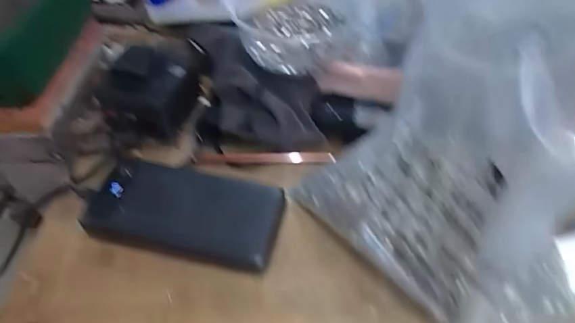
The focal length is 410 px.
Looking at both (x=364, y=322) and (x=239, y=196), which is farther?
(x=239, y=196)

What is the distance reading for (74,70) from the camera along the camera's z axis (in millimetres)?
590

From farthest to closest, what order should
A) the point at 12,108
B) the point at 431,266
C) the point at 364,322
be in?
1. the point at 12,108
2. the point at 364,322
3. the point at 431,266

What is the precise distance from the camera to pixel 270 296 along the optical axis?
307 millimetres

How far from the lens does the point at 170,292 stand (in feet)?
1.01

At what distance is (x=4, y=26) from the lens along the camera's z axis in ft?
1.61

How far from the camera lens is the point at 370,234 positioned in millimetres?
284

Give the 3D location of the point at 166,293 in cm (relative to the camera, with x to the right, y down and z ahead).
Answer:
(-9.1, 9.9, 30.9)

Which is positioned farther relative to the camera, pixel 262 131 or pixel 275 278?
pixel 262 131

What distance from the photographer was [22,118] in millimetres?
498

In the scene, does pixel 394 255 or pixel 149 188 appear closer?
pixel 394 255

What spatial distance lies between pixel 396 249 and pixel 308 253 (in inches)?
3.21

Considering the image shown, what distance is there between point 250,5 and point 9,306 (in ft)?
1.18

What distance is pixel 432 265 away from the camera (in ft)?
0.85

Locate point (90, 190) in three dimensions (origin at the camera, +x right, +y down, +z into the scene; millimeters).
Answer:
(-170, 25, 354)

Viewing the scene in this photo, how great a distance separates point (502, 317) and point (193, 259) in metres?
0.22

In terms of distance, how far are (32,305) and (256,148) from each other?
0.712 ft

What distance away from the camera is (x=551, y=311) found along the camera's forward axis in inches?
10.20

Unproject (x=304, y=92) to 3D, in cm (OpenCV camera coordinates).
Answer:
(1.6, -6.5, 38.7)

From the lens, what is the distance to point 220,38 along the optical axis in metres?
0.43

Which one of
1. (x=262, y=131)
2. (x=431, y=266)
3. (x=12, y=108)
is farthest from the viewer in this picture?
(x=12, y=108)

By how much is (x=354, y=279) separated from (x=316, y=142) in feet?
0.44

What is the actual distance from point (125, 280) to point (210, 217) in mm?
82
